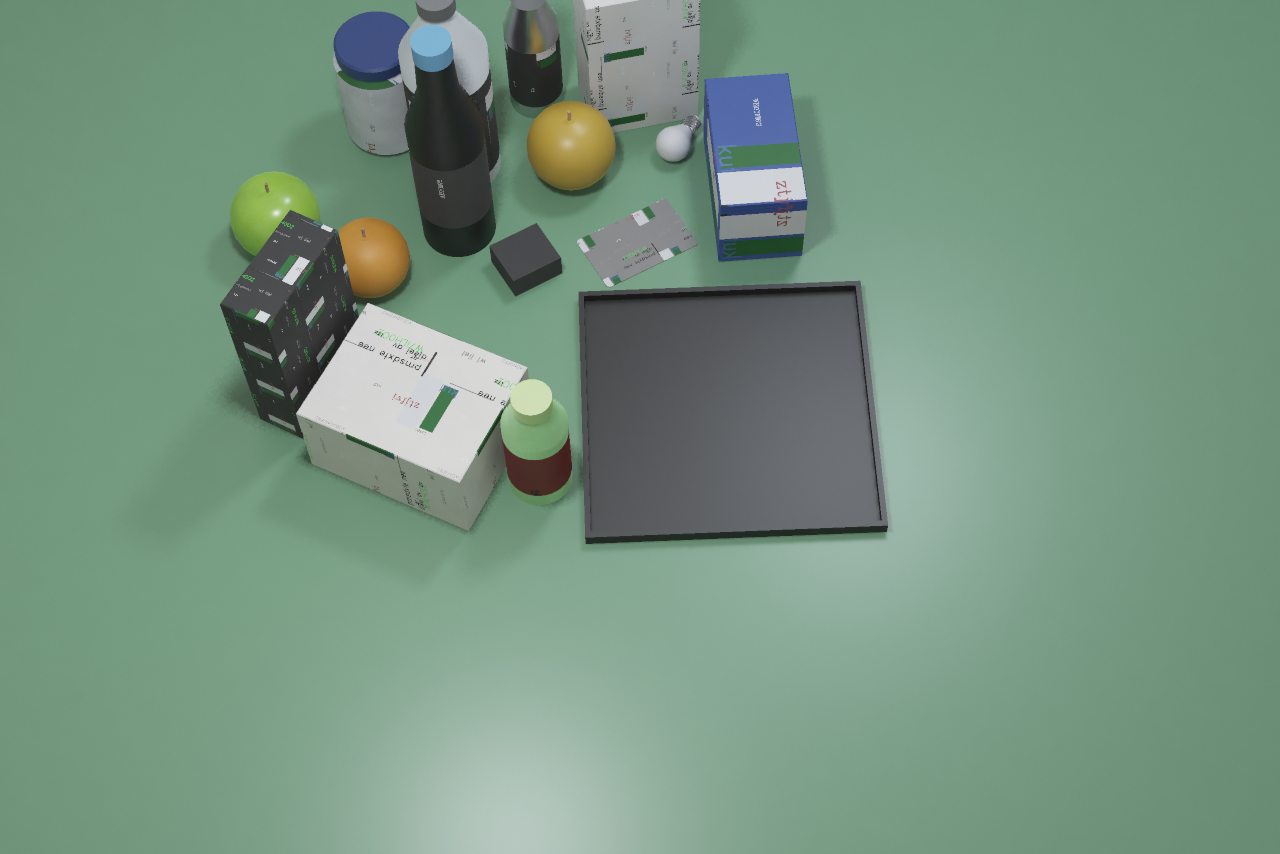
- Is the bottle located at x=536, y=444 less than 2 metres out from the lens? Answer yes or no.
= yes
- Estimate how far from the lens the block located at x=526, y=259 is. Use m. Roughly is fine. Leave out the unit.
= 1.6
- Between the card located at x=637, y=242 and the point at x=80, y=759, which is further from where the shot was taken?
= card located at x=637, y=242
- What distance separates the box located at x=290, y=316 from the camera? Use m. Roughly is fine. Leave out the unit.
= 1.4
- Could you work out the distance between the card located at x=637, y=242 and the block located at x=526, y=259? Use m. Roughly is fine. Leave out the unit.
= 0.1
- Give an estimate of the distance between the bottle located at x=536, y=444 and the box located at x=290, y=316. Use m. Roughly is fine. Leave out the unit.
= 0.2
